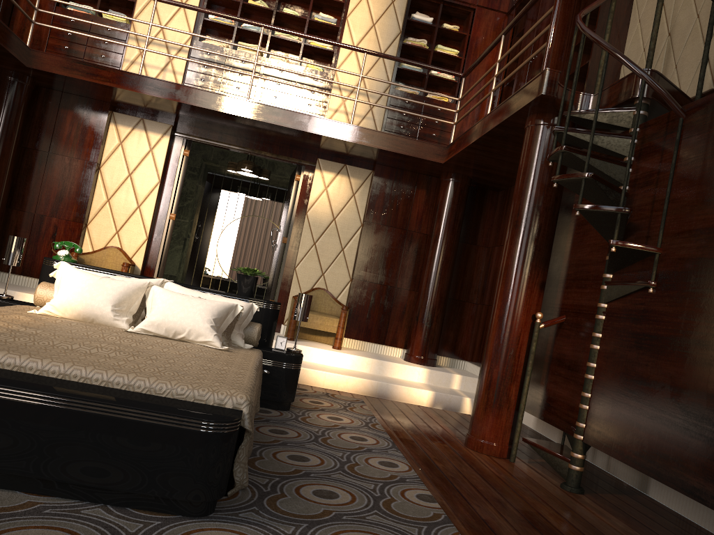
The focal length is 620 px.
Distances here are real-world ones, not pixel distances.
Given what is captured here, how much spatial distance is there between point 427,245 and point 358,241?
0.74m

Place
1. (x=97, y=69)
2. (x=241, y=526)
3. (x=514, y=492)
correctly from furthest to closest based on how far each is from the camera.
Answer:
(x=97, y=69), (x=514, y=492), (x=241, y=526)

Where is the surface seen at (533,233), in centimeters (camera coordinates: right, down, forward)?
(112, -21, 392)

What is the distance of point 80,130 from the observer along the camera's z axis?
604cm

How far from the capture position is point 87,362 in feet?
7.41

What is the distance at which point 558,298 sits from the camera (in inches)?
157

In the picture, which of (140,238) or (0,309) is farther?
(140,238)

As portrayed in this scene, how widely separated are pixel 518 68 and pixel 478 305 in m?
2.79

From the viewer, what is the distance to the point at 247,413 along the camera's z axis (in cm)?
223

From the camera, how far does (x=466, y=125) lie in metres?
6.70

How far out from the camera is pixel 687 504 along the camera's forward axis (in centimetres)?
330

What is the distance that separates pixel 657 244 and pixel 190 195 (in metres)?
6.03

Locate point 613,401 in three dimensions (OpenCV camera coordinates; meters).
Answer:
(1.31, 0.69, 3.16)

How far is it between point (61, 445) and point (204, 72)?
517 cm

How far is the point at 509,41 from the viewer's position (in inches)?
259

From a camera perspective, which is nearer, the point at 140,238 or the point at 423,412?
the point at 423,412

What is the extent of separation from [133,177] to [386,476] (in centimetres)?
446

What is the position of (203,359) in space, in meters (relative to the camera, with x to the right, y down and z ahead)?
(-0.71, 0.43, 2.86)

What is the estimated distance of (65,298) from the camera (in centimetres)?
327

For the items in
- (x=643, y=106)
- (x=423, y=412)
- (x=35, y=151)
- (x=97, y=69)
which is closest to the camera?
(x=643, y=106)

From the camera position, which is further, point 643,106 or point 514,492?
point 643,106

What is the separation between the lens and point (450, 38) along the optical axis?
22.9ft

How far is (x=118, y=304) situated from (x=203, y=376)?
3.73 feet
